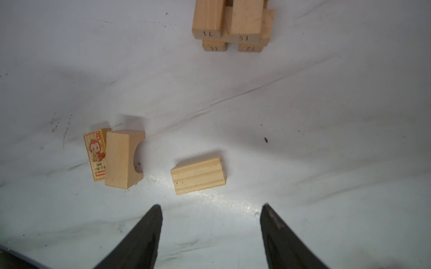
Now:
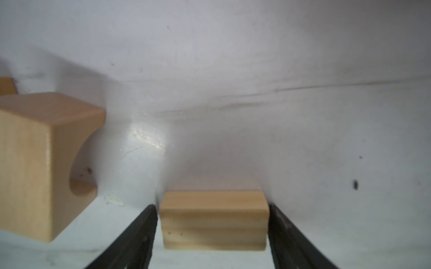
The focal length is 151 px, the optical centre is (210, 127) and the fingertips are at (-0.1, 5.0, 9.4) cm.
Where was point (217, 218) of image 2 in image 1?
[197, 169]
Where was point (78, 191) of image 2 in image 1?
[136, 171]
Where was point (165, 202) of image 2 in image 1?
[173, 168]
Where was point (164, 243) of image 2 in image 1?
[175, 191]
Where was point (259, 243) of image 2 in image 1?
[221, 179]
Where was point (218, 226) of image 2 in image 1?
[198, 173]
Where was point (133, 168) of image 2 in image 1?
[158, 157]
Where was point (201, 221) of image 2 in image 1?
[190, 172]
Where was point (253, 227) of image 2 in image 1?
[215, 170]
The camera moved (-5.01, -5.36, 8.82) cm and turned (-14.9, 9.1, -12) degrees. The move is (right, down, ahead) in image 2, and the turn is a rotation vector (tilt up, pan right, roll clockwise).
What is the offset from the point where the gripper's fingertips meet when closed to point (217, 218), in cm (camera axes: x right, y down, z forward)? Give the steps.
Match in image 1: (197, 169)
Lens distortion: small
With the camera's turn undone = (197, 169) rotated by (14.9, -9.1, 12) degrees = (169, 123)
Parallax in y = 123 - 218 = -95 px
Pixels from centre = 123 - 127 = -4 px
Depth = (focal length * move down - pixels from centre * move ahead) / parallax = (151 * (-5.36) - (-4) * 8.82) / (-95) = (-809.36 - (-35.28)) / (-95) = -774.08 / (-95) = 8.1 cm
Right of the camera ~ 0.4 cm
Down from the camera ~ 4.6 cm
Offset = (right, down, depth) - fingertips = (0.4, 4.6, 8.1) - (-0.1, 5.0, 9.4) = (0.5, -0.4, -1.3) cm
Is that point where the fingertips would close? yes
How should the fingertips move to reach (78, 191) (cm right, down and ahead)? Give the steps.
Match in image 1: (136, 171)
Lens distortion: small
With the camera's turn undone = (136, 171) rotated by (14.9, -9.1, 12) degrees = (102, 113)
Parallax in y = 113 - 191 = -78 px
Pixels from centre = 113 - 127 = -14 px
Depth = (focal length * move down - pixels from centre * move ahead) / parallax = (151 * (-5.36) - (-14) * 8.82) / (-78) = (-809.36 - (-123.48)) / (-78) = -685.88 / (-78) = 8.8 cm
Right of the camera ~ -7.7 cm
Down from the camera ~ 3.5 cm
Offset = (right, down, depth) - fingertips = (-7.7, 3.5, 8.8) - (-0.1, 5.0, 9.4) = (-7.6, -1.5, -0.6) cm
Is that point where the fingertips would close? no
